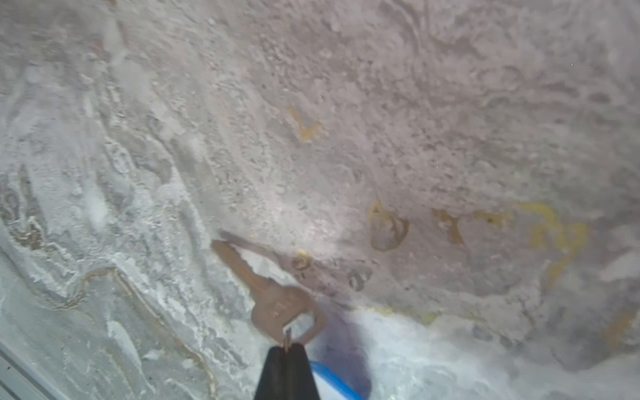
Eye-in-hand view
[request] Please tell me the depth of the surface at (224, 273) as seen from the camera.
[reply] 14.2 centimetres
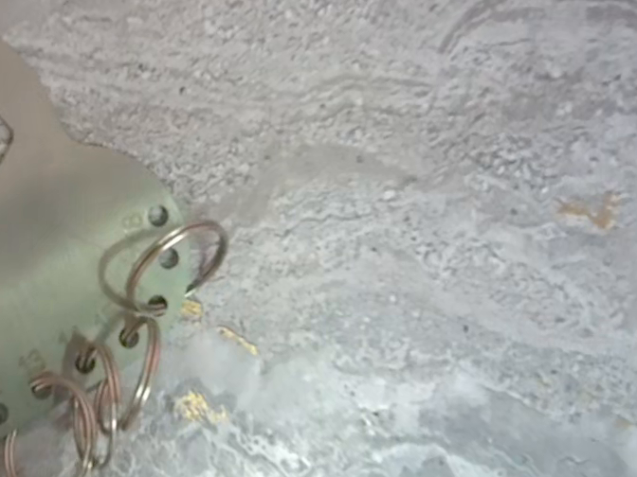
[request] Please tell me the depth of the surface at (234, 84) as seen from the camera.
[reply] 13.7 centimetres
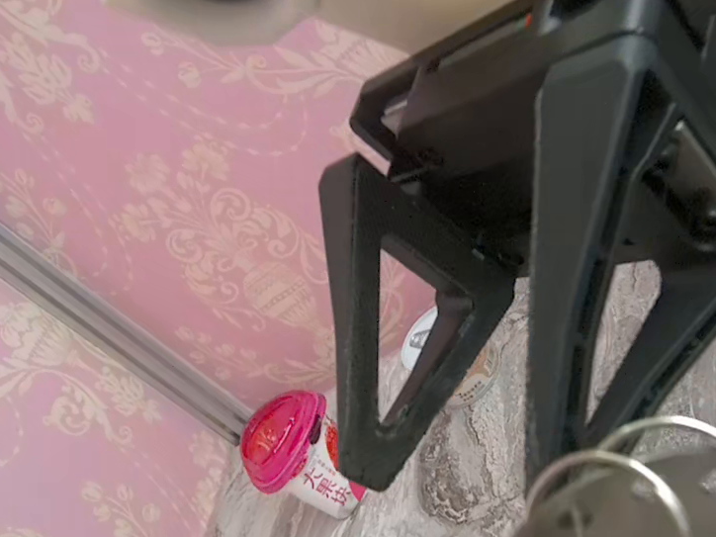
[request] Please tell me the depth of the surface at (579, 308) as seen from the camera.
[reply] 11.3 centimetres
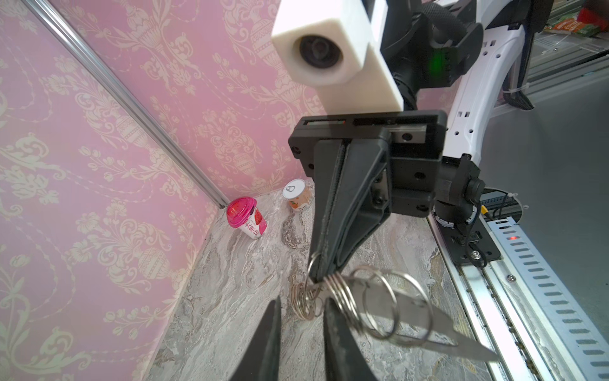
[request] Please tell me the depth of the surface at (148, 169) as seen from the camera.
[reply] 69.0 centimetres
